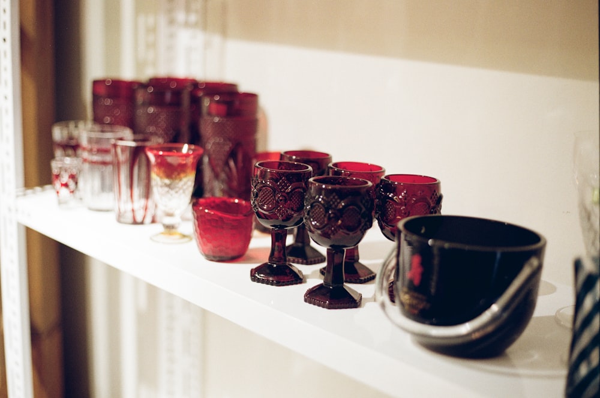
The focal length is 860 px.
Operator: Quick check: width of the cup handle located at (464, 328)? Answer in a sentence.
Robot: I'd put it at 10.1 cm.
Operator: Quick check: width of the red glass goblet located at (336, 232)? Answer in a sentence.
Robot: I'd put it at 5.0 cm.
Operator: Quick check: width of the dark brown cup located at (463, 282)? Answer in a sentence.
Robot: I'd put it at 12.4 cm.
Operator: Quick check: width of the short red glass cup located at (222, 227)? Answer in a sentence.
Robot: I'd put it at 6.4 cm.
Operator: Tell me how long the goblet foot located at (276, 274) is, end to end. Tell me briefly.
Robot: around 5.0 cm
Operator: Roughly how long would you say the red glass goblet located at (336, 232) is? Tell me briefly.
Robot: Best guess, 11.3 cm.
